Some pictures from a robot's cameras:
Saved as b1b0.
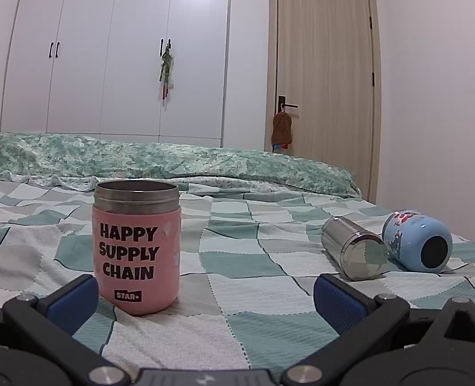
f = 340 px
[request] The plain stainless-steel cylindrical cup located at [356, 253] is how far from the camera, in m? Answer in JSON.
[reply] {"result_m": 0.39}
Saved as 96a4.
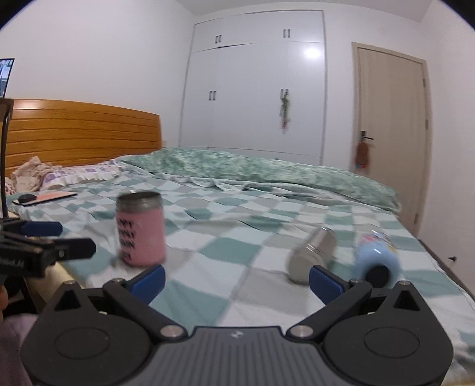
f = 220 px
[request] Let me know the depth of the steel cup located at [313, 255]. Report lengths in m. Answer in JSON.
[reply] {"result_m": 0.30}
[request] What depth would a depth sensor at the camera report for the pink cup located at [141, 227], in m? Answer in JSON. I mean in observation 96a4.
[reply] {"result_m": 0.30}
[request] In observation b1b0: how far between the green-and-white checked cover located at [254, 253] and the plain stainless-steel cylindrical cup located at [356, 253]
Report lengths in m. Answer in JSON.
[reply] {"result_m": 0.16}
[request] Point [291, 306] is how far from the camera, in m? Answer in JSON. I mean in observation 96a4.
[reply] {"result_m": 0.26}
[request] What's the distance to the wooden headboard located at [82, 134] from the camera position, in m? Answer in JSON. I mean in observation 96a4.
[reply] {"result_m": 1.31}
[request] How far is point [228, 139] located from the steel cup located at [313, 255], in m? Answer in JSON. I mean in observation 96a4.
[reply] {"result_m": 2.28}
